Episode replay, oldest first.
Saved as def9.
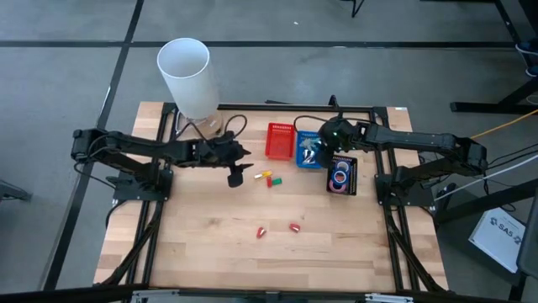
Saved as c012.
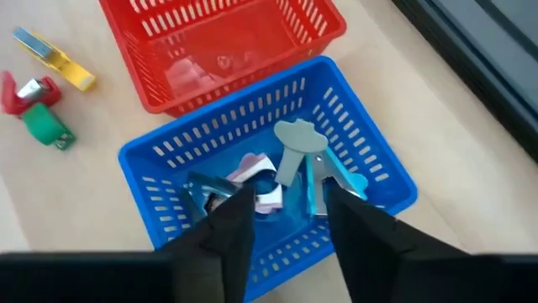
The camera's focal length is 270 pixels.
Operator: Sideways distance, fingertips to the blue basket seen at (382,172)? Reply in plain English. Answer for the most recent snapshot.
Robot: Taken left-right from the claw, the blue basket seen at (382,172) is located 0.067 meters right.
